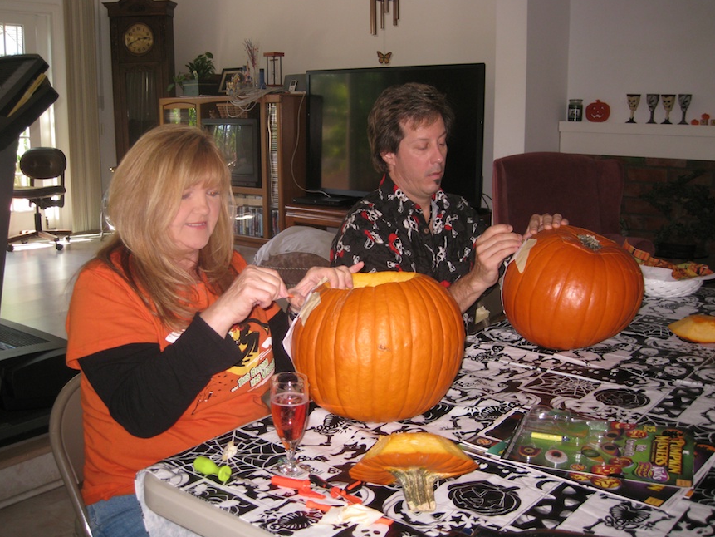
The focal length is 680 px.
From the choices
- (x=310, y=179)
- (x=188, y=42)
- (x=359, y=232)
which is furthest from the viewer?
(x=188, y=42)

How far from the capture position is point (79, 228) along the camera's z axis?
23.9 feet

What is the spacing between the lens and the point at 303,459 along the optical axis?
1.01 meters

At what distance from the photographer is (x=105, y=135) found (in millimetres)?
7402

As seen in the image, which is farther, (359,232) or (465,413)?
(359,232)

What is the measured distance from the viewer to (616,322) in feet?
4.93

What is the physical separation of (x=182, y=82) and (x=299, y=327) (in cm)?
596

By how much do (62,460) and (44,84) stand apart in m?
1.58

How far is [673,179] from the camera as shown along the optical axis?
13.8 feet

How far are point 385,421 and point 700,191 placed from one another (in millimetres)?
3425

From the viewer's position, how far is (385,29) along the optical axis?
17.9 ft

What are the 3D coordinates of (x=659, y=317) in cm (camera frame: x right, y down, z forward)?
(77, 13, 175)

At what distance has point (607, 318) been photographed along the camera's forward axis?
4.86 feet

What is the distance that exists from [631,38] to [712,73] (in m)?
0.53

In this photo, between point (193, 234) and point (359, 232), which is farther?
point (359, 232)

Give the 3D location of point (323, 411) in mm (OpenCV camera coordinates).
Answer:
(-60, 252, 1208)

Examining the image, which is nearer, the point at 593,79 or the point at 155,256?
the point at 155,256

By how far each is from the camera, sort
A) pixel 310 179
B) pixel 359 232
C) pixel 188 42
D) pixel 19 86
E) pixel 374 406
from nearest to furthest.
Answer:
1. pixel 374 406
2. pixel 359 232
3. pixel 19 86
4. pixel 310 179
5. pixel 188 42

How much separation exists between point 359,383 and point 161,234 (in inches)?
19.1

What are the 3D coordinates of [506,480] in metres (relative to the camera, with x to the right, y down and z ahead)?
(0.20, 0.29, 0.94)

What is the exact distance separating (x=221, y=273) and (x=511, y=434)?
2.30 feet

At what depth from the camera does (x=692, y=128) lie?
13.2 ft

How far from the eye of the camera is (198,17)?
688 cm
